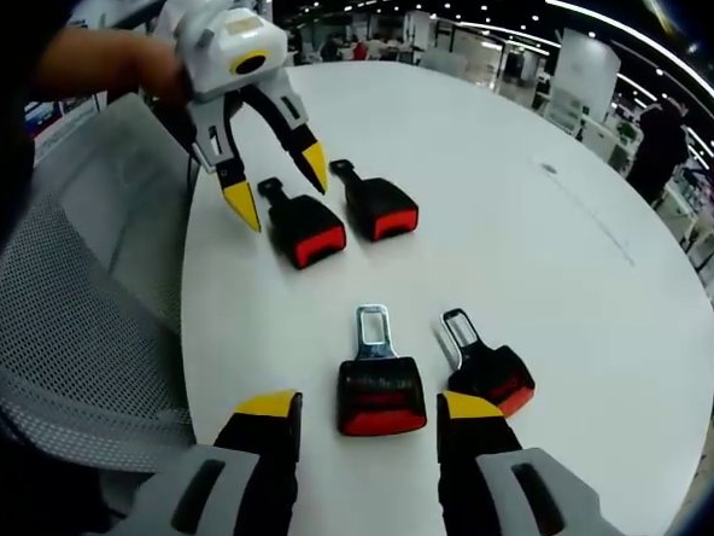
For the log: distance between the point at (210, 226) and the point at (364, 266) (centimetres)?
Just about 18.0 cm.
How far away from the viewer does the point at (364, 266) sit (centimetres)?
21.9 cm from the camera.
What's the z-distance of the point at (470, 256) from the camera (centimetres)?
Depth: 22.8 cm.
Camera-to-point at (210, 226) range (centimetres)?
Depth: 25.3 cm.
What depth would a depth sensor at the camera report for the point at (449, 68) (centimetres)?
Its depth is about 122.3 cm.
distance from the point at (286, 132) to the point at (470, 256) (centimetres)?
Close to 20.5 cm.
Which is farther away in this picture, the point at (538, 373) or the point at (298, 147)?
Farther: the point at (298, 147)
Is the point at (286, 132) less than 30 cm from the camera?
Yep.
